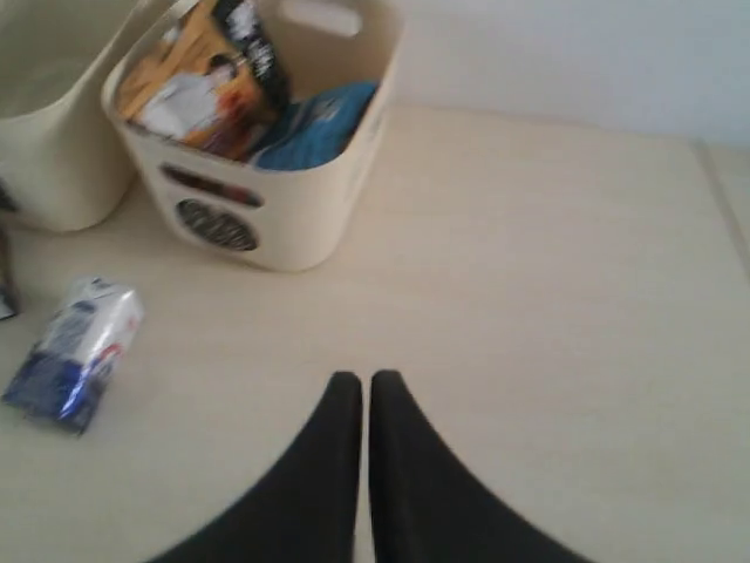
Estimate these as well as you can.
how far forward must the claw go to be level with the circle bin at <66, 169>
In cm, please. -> Estimated 32.9cm.
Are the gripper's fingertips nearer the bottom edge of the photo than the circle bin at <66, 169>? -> Yes.
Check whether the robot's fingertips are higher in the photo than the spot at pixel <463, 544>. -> Yes.
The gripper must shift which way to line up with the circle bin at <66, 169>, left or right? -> Easy: left.
